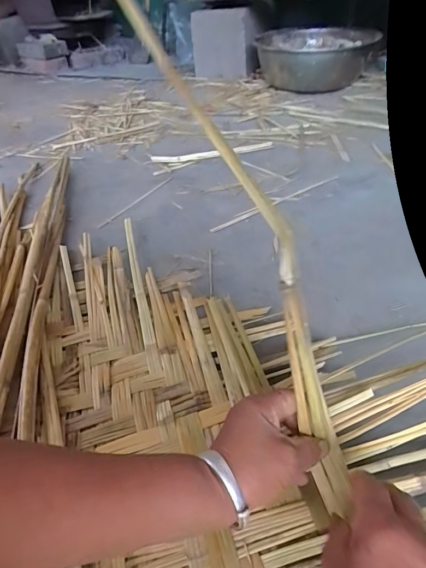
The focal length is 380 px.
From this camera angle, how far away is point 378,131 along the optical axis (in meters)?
0.860

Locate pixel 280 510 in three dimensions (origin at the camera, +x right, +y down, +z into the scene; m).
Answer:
(0.058, 0.196, 0.326)

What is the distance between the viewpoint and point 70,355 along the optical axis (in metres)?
0.489

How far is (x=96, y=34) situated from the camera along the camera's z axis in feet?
4.671

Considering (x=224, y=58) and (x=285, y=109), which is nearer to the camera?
(x=285, y=109)

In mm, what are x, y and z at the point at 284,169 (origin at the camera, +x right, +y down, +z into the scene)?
(154, -246, 807)

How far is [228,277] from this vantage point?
1.938ft

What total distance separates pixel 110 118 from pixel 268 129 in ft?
1.534

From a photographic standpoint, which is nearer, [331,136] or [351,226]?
[351,226]

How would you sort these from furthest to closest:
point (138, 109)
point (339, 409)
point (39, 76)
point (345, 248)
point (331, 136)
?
point (39, 76)
point (138, 109)
point (331, 136)
point (345, 248)
point (339, 409)

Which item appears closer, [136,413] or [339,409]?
[339,409]

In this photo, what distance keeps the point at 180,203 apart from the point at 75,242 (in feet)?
0.716

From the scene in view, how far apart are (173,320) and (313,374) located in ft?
0.765

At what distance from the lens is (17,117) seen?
117.3 cm

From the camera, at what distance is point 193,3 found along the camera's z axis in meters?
1.127

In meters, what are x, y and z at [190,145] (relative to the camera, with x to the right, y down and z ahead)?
(-0.055, -0.338, 0.921)

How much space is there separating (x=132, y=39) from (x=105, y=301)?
1.393 m

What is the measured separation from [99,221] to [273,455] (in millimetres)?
584

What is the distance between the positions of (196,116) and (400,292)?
81.3 cm

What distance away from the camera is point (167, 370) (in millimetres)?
452

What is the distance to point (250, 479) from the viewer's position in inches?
10.74

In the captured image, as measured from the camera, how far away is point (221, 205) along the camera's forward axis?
0.730m

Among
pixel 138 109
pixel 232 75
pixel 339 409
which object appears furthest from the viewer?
pixel 232 75
